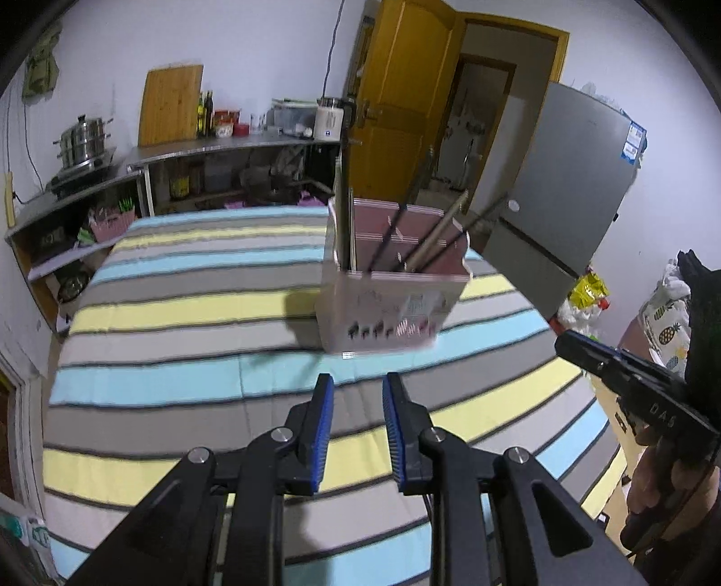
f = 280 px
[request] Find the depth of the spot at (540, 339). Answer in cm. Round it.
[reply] 38 cm.
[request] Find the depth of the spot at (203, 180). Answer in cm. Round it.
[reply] 123 cm.
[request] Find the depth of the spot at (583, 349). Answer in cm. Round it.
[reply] 14 cm.
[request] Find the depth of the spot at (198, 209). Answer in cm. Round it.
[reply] 134 cm.
